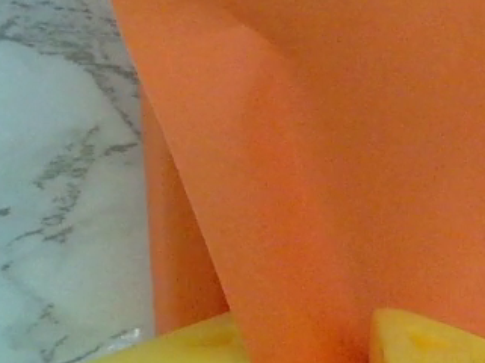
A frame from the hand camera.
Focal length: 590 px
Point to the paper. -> (470, 67)
